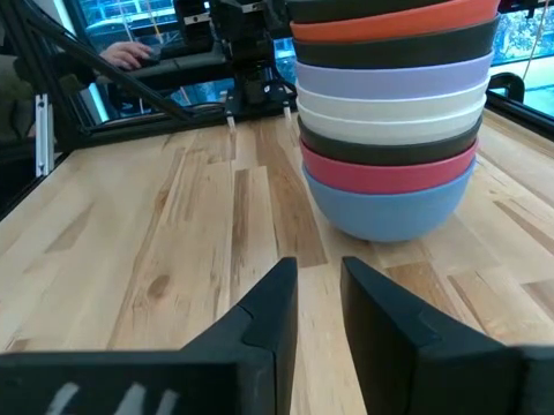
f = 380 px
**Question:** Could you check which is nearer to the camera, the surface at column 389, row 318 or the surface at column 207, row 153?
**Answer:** the surface at column 389, row 318

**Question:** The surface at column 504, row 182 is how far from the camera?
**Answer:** 393 mm

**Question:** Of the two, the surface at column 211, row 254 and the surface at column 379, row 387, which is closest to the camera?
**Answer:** the surface at column 379, row 387

